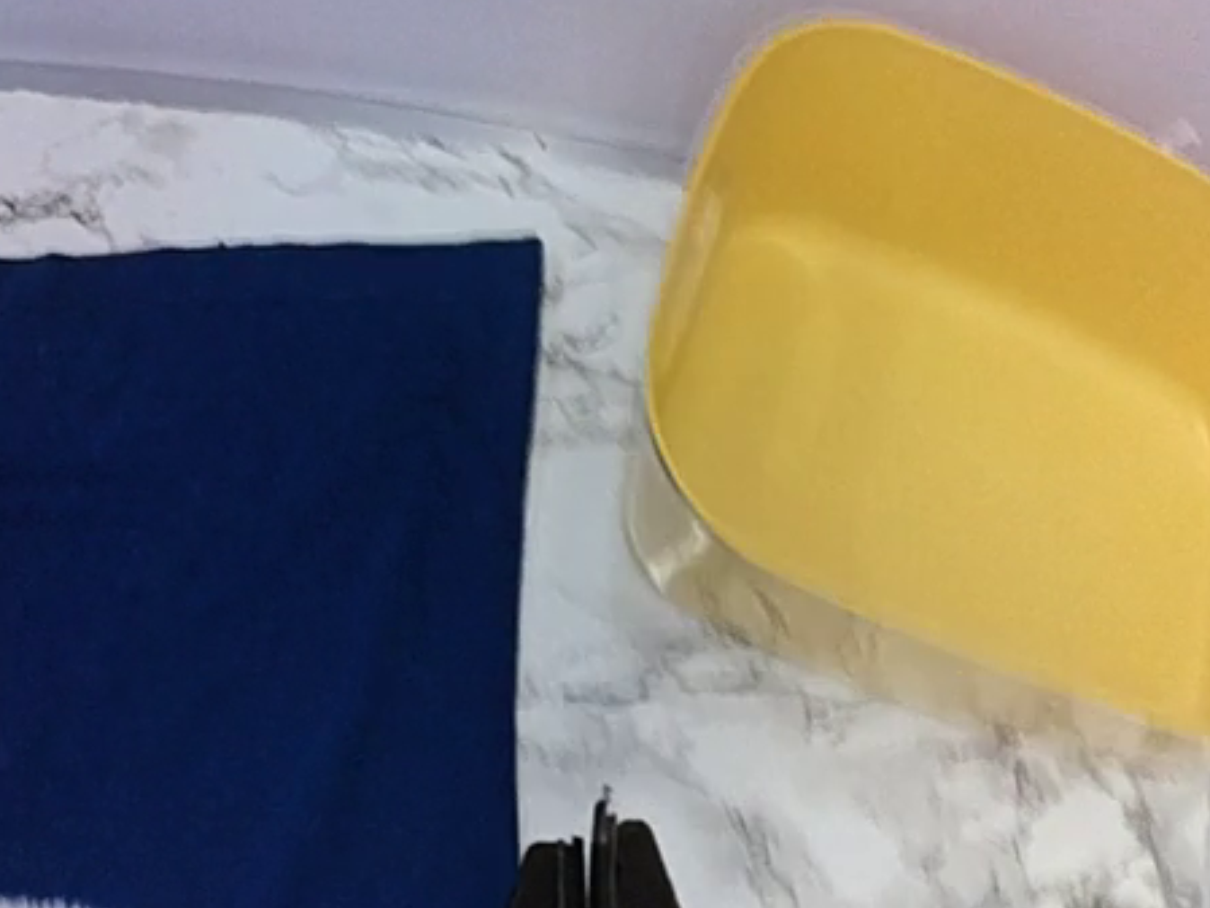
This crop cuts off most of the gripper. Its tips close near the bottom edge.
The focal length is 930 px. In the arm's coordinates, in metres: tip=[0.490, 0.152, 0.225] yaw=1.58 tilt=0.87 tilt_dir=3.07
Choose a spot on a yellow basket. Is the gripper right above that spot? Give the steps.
Yellow basket: pixel (995, 378)
Where the gripper would land: (496, 819)
Gap right in the picture ≈ 0.217 m
Gap up in the picture ≈ 0.172 m
Picture right, in the arm's axes = (cos(yaw), sin(yaw)) = (cos(1.58), sin(1.58)) = (-0.009, 1.000)
Picture up, in the arm's axes = (-sin(yaw), cos(yaw)) = (-1.000, -0.009)
Move = gap right × picture right + gap up × picture up = 0.217 × (-0.009, 1.000) + 0.172 × (-1.000, -0.009) = (-0.174, 0.215) m
Goal = tip + move = (0.490, 0.152) + (-0.174, 0.215) = (0.316, 0.367) m
Distance to move = √((-0.174)² + 0.215²) = 0.277 m
Lined up (within 0.02 m)? 0.277 ≥ 0.02, so no
